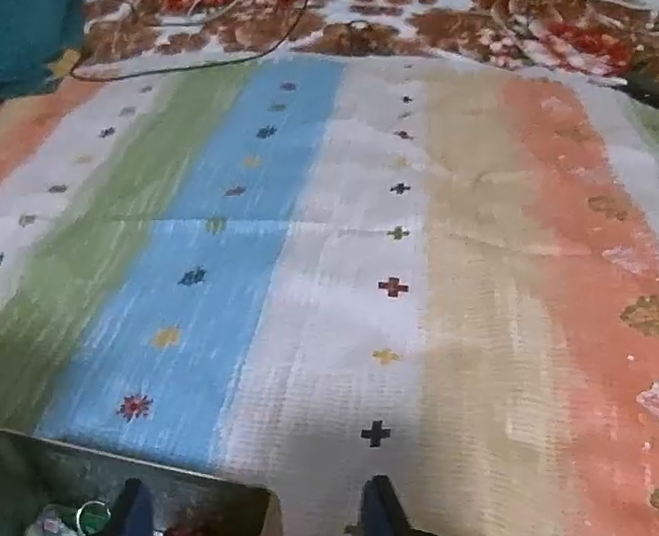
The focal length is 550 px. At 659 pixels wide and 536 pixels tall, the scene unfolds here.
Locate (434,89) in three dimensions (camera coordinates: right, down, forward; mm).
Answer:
(132, -224, 646)

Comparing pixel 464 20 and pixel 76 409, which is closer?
pixel 76 409

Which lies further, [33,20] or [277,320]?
[33,20]

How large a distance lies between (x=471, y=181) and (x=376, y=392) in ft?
0.813

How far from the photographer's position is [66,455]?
21.2 centimetres

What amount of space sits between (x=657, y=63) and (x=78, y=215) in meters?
0.855

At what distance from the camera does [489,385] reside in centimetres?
30.6

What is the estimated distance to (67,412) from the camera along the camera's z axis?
0.293 meters

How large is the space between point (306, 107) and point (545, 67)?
0.380 m

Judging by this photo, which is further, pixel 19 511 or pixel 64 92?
pixel 64 92

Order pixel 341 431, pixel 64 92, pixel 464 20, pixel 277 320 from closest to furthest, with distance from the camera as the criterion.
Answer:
pixel 341 431
pixel 277 320
pixel 64 92
pixel 464 20

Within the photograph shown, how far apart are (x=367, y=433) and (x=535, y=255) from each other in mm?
201

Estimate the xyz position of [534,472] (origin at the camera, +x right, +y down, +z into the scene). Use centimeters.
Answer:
(11.2, 10.4, 26.2)

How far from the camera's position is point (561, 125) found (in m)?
0.576

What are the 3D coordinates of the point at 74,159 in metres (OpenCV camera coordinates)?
(-0.271, -0.128, 0.544)

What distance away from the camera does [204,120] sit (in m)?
0.591

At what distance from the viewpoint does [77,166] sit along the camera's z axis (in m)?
0.530

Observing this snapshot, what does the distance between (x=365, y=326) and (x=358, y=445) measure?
8.6cm

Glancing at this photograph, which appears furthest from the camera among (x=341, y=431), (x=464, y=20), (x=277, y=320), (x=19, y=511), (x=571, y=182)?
(x=464, y=20)

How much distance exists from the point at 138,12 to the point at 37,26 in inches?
7.59

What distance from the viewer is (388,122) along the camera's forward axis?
1.869 feet

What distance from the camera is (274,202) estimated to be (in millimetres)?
455

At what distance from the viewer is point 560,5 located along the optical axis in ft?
2.686
